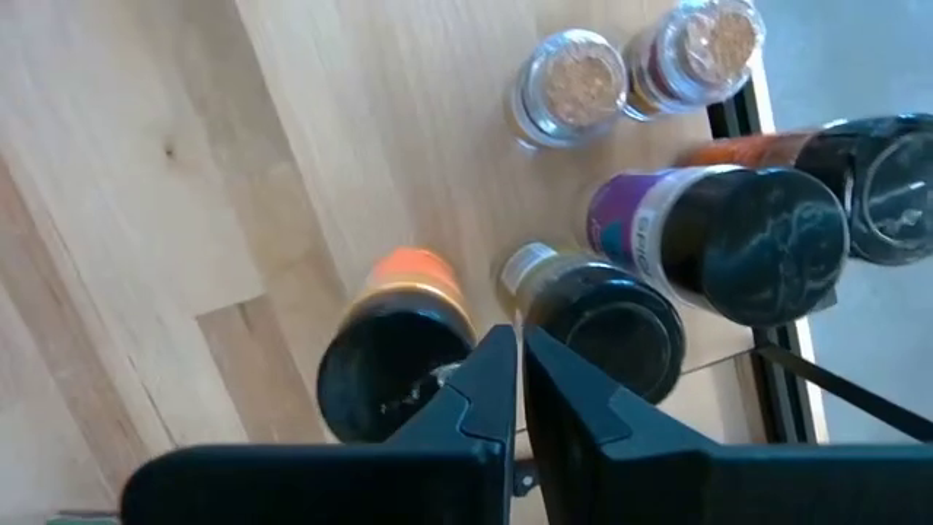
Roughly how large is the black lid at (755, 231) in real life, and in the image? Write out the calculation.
Actual size ≈ 4.3 cm
Edge pixels: (755, 171), (755, 325)
Size in the image = 325 - 171 = 154 px
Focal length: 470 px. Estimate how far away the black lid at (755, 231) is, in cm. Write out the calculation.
Distance = focal length * actual size / size in the image = 470 * 4.3 / 154 = 13.1 cm
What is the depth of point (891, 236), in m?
0.132
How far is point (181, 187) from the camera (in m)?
0.256
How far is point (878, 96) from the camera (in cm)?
101.1
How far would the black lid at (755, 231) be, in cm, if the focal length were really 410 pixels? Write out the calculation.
Distance = focal length * actual size / size in the image = 410 * 4.3 / 154 = 11.4 cm
